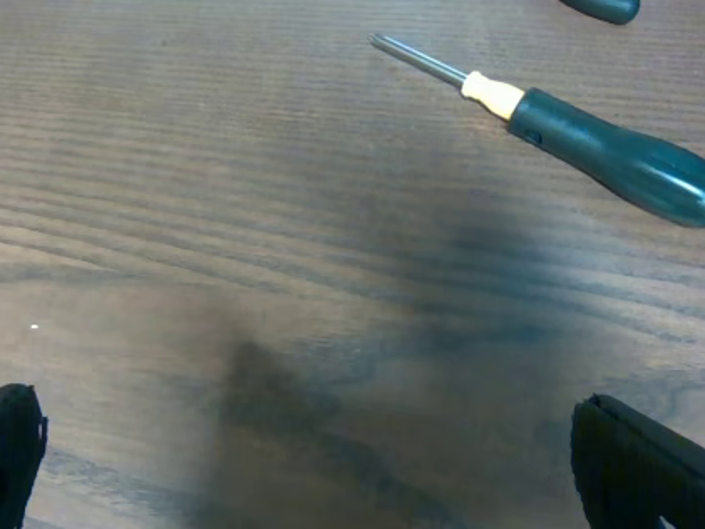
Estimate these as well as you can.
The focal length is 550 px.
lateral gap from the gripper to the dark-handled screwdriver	Right: 112 mm.
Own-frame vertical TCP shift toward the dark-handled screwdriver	Up.
